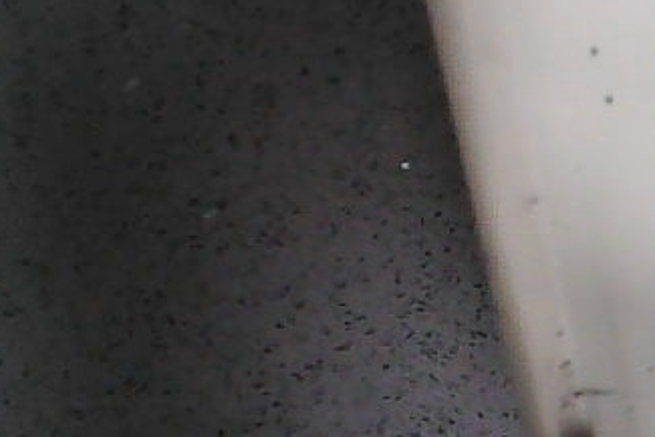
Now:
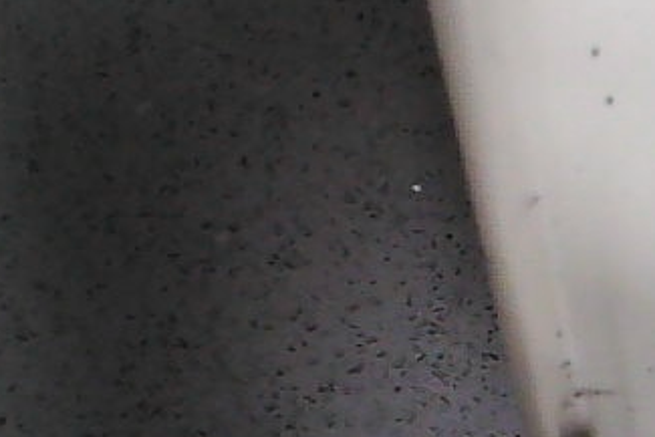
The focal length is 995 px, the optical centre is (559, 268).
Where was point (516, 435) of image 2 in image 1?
[505, 415]
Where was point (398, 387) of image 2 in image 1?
[385, 365]
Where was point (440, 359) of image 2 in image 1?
[428, 337]
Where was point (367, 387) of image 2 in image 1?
[355, 365]
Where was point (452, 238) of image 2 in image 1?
[441, 216]
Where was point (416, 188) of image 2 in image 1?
[404, 165]
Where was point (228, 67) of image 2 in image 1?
[216, 44]
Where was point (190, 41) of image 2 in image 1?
[177, 17]
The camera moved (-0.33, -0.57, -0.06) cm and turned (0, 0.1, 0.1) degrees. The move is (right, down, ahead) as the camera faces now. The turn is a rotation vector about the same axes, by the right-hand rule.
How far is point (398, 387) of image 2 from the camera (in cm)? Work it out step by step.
Same point in image 1: (385, 365)
Lens distortion: small
With the camera's turn undone = (385, 365) rotated by (0, -0.1, -0.1) degrees = (383, 365)
Disparity in y = 365 - 387 = -22 px
Pixels from centre = 365 - 268 = 97 px
Depth = (focal length · move down - pixels from centre · move ahead) / disparity = (995 · (-0.57) - 97 · (-0.06)) / (-22) = (-567.15 - (-5.82)) / (-22) = -561.33 / (-22) = 25.5 cm
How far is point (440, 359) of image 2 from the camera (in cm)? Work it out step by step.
Same point in image 1: (428, 337)
Lens distortion: small
With the camera's turn undone = (428, 337) rotated by (0, -0.1, -0.1) degrees = (426, 337)
Disparity in y = 337 - 359 = -22 px
Pixels from centre = 337 - 268 = 69 px
Depth = (focal length · move down - pixels from centre · move ahead) / disparity = (995 · (-0.57) - 69 · (-0.06)) / (-22) = (-567.15 - (-4.14)) / (-22) = -563.01 / (-22) = 25.6 cm
